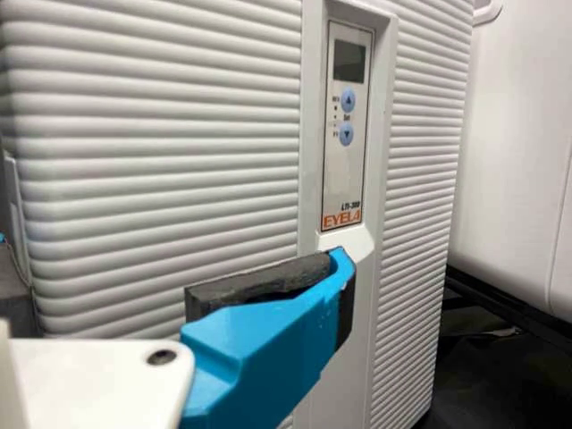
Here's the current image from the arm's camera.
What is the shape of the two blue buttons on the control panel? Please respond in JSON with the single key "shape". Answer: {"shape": "round"}
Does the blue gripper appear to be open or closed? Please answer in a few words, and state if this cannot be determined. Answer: It cannot be clearly determined.
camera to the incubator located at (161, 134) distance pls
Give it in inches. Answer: 6.3 inches
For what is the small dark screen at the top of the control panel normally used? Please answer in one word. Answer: Display
